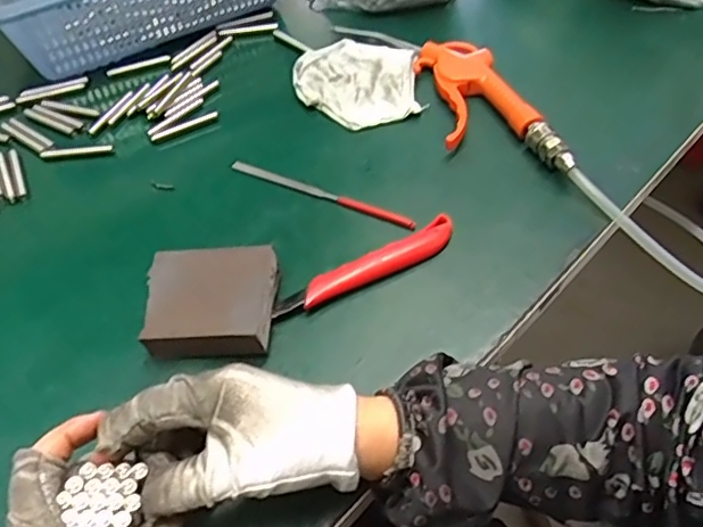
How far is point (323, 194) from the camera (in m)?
0.481
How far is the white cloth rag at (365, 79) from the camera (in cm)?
56.1
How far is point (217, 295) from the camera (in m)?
0.395
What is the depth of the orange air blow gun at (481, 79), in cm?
52.3
